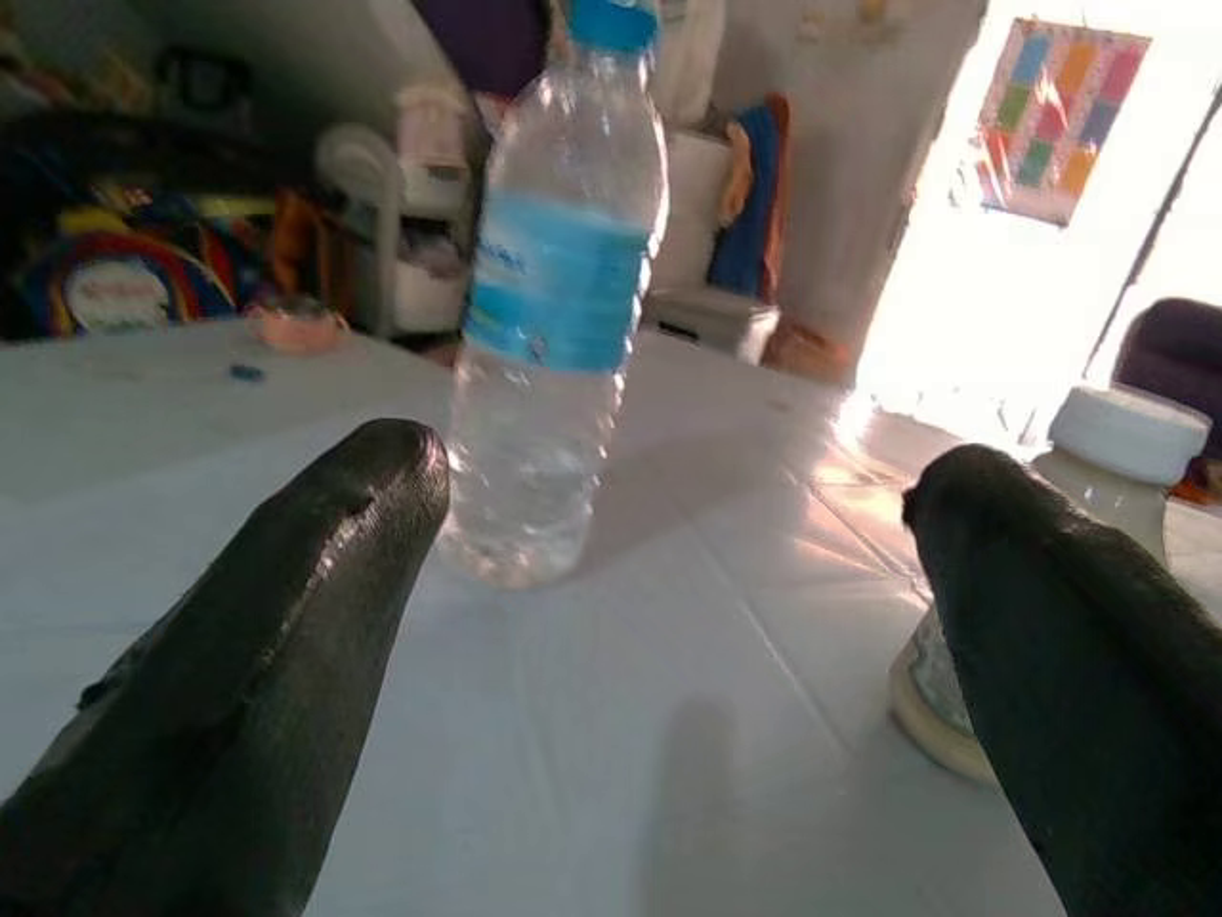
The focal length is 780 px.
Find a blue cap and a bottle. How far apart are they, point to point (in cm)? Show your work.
Blue cap: pixel (621, 27), depth ≈ 25.2 cm
Bottle: pixel (579, 199), depth ≈ 25.3 cm
Offset across the image ≈ 5.8 cm
Depth offset = 25.3 - 25.2 = 0.1 cm
Total distance = √(offset across the image² + depth offset²) = √(5.8² + 0.1²) = 5.8 cm
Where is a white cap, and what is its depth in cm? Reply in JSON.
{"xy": [1127, 430], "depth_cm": 22.7}
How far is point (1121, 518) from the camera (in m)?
0.229
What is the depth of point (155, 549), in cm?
27.7
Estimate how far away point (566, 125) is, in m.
0.252
